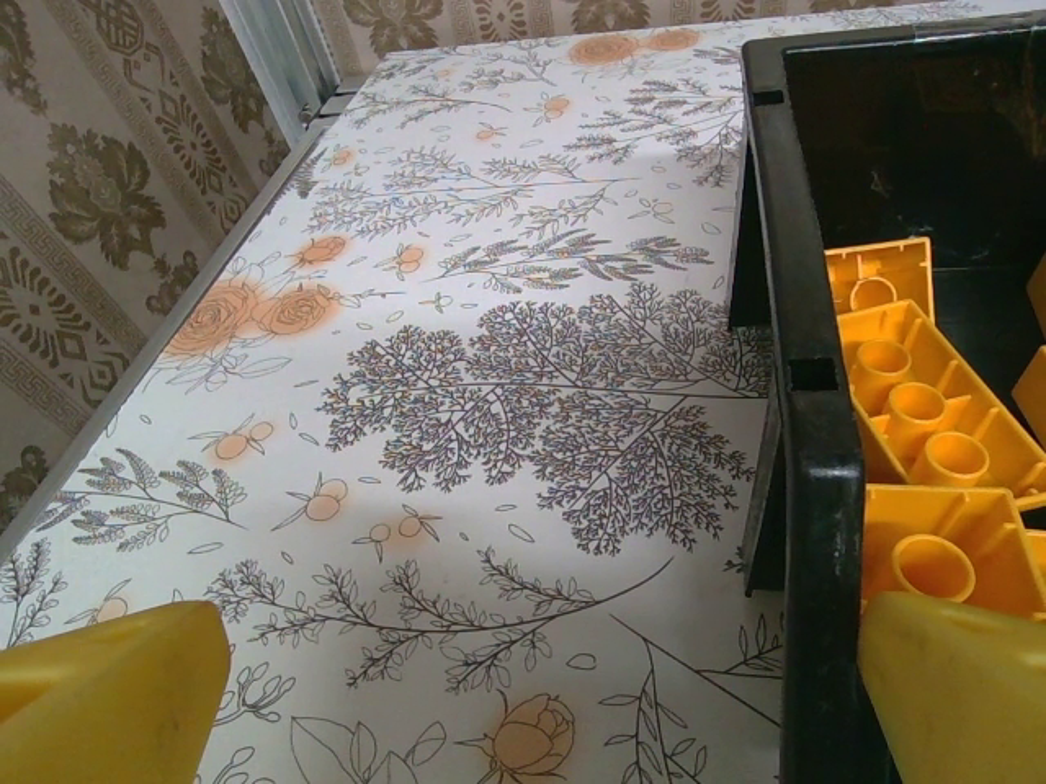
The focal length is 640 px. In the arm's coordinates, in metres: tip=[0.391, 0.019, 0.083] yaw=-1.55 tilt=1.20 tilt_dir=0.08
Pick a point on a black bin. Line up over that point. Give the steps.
Black bin: pixel (902, 131)
Going straight down, the gripper lands at: (585, 745)
Error right in the picture: about 0.105 m
Error up in the picture: about 0.137 m
Picture right, in the arm's axes = (cos(yaw), sin(yaw)) = (cos(-1.55), sin(-1.55)) = (0.021, -1.000)
Picture up, in the arm's axes = (-sin(yaw), cos(yaw)) = (1.000, 0.021)
Move = error right * picture right + error up * picture up = 0.105 * (0.021, -1.000) + 0.137 * (1.000, 0.021) = (0.139, -0.102) m
New position = tip + move = (0.391, 0.019) + (0.139, -0.102) = (0.530, -0.083) m
Length of the move = sqrt(0.139^2 + (-0.102)^2) = 0.172 m
Lined up already (within 0.02 m)? 0.172 >= 0.02, so no
